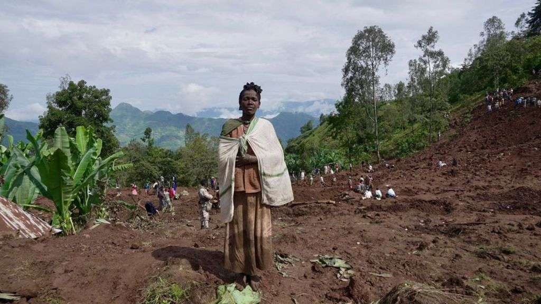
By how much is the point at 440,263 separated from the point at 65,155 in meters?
6.74

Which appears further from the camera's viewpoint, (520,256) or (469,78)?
(469,78)

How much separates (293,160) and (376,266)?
23755 millimetres

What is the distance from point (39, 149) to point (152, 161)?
26.5 metres

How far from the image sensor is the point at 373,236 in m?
7.24

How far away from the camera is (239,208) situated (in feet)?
12.4

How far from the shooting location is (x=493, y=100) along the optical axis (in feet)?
105

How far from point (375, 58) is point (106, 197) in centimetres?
1897

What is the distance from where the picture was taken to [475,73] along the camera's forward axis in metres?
42.1

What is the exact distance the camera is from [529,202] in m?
10.6

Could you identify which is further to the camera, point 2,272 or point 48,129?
point 48,129

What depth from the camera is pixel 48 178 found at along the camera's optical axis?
6.00 metres

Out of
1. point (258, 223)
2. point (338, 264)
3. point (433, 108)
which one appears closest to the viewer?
point (258, 223)

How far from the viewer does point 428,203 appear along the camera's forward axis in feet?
36.7

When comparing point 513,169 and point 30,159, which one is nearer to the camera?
point 30,159

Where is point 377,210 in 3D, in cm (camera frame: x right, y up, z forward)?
(357, -197, 1110)

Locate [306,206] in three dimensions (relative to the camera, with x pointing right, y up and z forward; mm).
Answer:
(1342, -2038, 12523)

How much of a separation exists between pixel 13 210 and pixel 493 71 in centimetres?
4207

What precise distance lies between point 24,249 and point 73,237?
112cm

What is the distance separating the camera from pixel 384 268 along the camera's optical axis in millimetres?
5281

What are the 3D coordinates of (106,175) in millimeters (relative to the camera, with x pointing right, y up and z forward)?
(-3915, -561, 7941)

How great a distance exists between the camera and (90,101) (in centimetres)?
2195

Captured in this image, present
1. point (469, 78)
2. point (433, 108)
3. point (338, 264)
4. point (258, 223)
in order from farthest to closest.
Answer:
1. point (469, 78)
2. point (433, 108)
3. point (338, 264)
4. point (258, 223)
